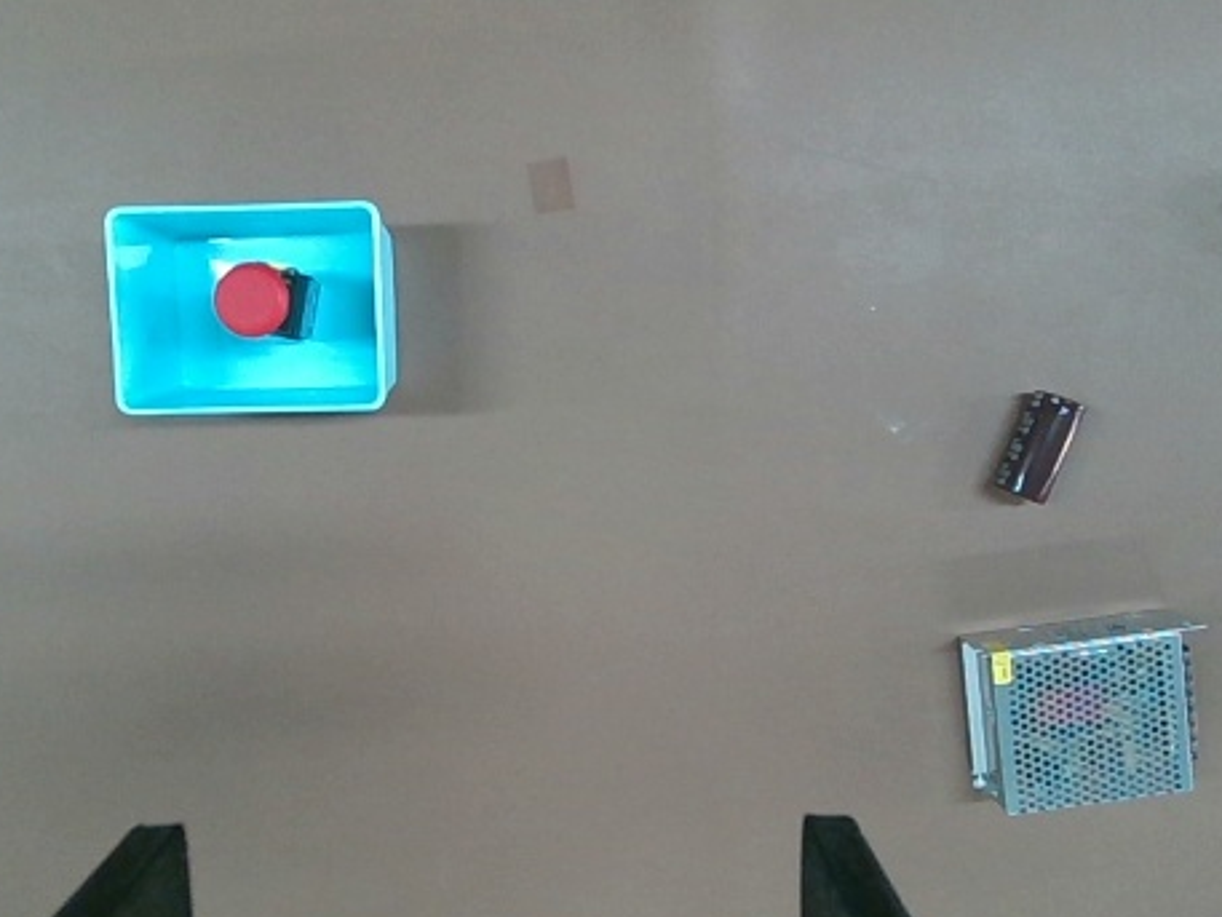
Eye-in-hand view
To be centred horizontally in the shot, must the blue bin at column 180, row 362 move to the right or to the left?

right

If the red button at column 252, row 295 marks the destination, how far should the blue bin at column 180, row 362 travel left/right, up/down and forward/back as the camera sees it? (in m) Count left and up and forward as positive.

[-0.066, 0.027, -0.078]

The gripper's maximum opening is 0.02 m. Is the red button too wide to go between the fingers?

Yep

